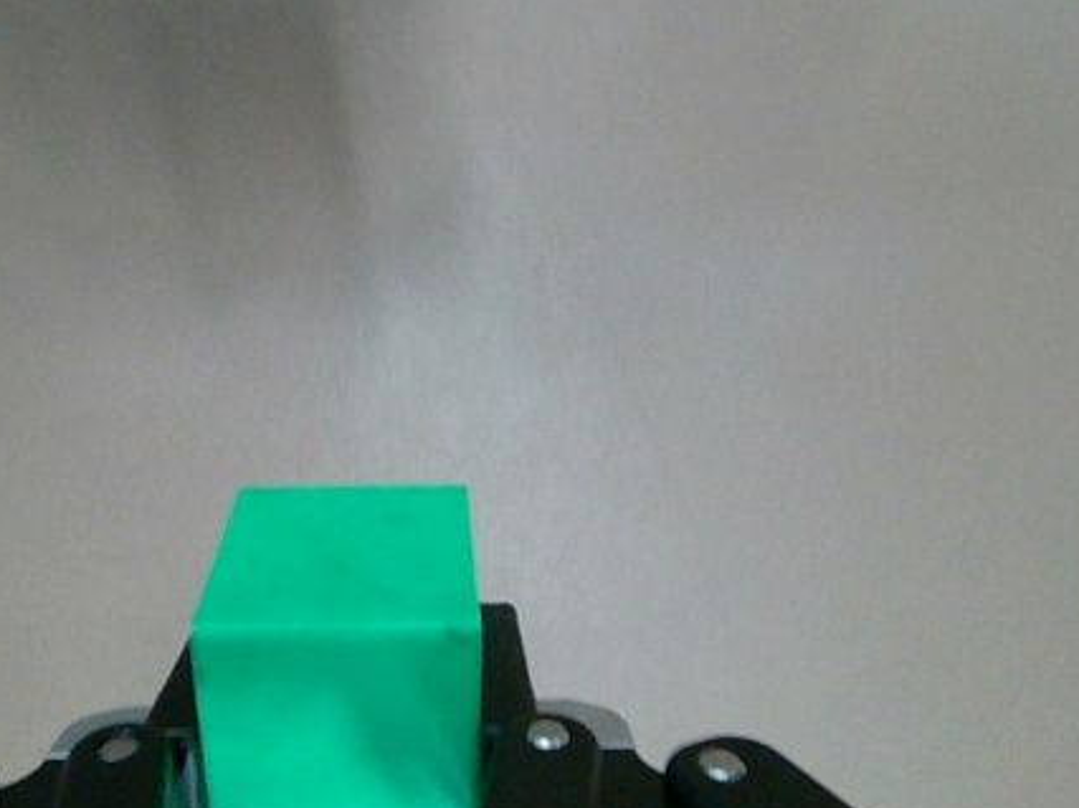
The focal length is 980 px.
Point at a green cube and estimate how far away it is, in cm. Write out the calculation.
Pixel: (340, 624)
Edges: (193, 668), (479, 668)
Size in pixels = 479 - 193 = 286 px
Actual size: about 3.5 cm
Depth = focal length * actual size / size in pixels = 980 * 3.5 / 286 = 12.0 cm
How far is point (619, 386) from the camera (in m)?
0.319
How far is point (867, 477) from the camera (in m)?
0.329
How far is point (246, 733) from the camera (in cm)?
12.1
